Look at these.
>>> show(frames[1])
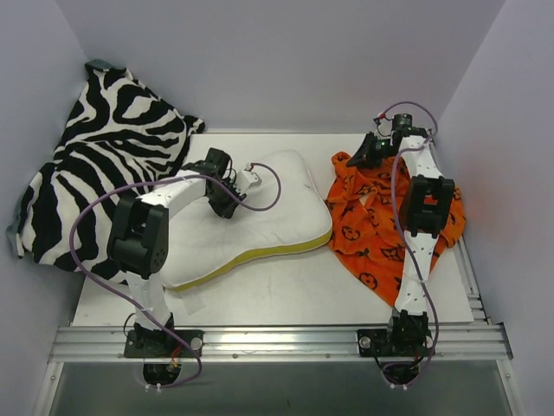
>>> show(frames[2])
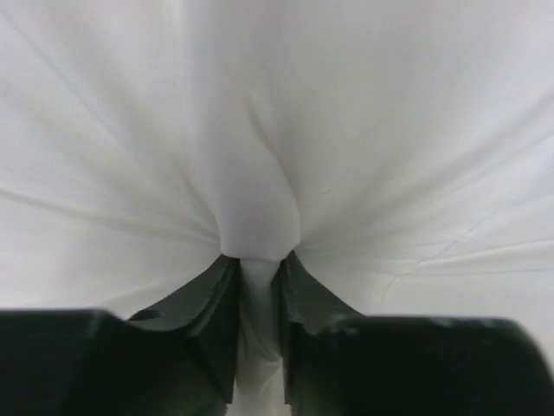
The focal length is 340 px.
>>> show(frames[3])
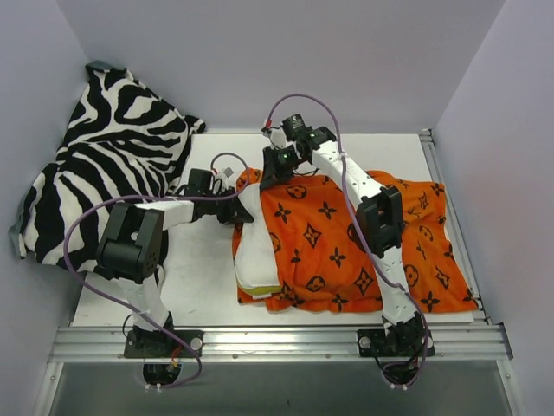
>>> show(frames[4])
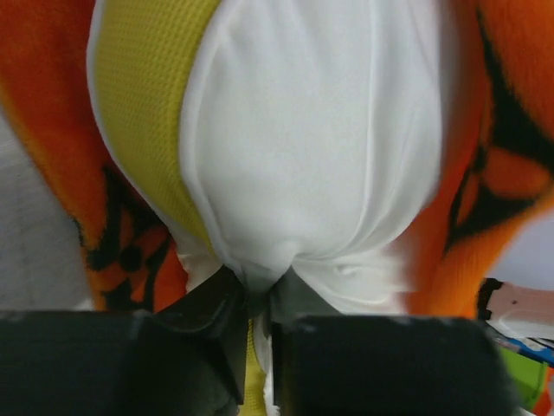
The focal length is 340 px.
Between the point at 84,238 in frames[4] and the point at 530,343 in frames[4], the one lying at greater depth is the point at 530,343 in frames[4].
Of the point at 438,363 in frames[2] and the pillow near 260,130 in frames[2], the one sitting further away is the pillow near 260,130 in frames[2].
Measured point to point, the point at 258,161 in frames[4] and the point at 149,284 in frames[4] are 3.0 inches apart.
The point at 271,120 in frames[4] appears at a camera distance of 3.9 inches.
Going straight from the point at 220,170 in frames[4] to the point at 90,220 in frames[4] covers 2.2 inches.
